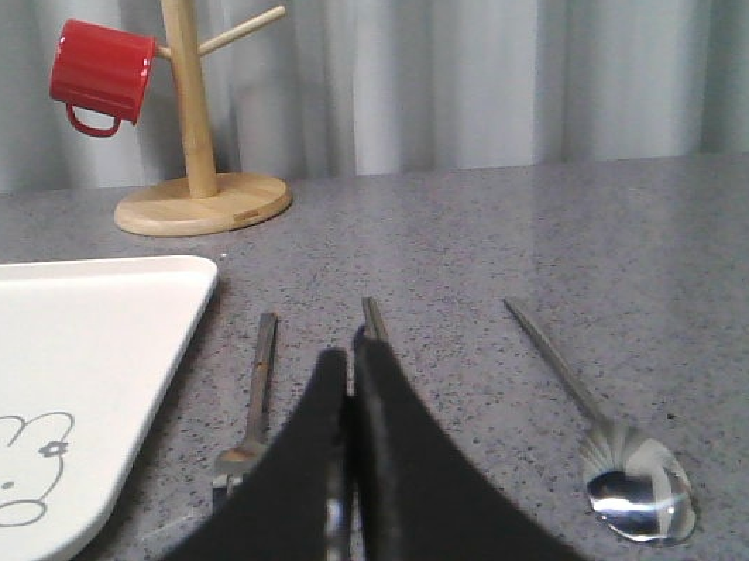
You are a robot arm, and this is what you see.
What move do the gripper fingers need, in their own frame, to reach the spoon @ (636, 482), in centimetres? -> 9.9 to the right, 10.5 down, 9.8 forward
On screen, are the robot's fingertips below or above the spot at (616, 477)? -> Above.
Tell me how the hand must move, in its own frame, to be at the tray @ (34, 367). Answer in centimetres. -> 16.3 to the left, 13.3 down, 20.9 forward
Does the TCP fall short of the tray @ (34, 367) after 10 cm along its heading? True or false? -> True.
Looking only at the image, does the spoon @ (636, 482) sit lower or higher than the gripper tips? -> Lower.
